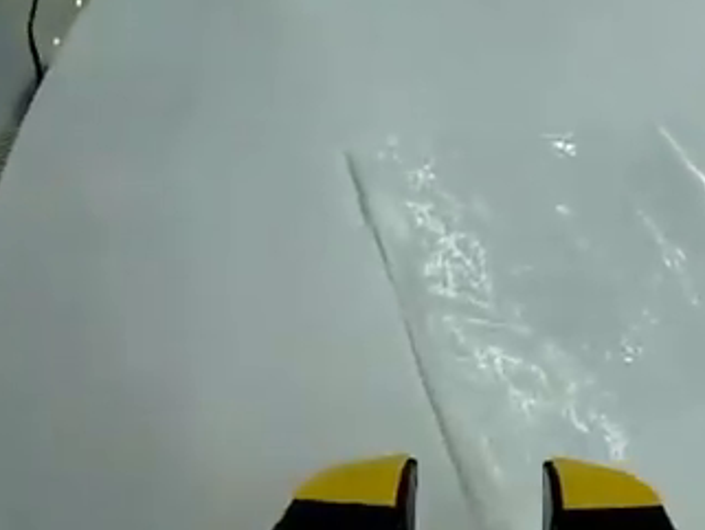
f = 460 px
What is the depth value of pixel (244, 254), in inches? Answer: 7.3
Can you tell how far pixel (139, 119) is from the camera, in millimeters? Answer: 231
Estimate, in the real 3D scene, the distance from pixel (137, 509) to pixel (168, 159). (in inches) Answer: 6.1
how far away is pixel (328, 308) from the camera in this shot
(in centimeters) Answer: 17.2
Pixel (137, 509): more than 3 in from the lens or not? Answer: yes
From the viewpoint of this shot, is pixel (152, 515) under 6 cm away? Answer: no
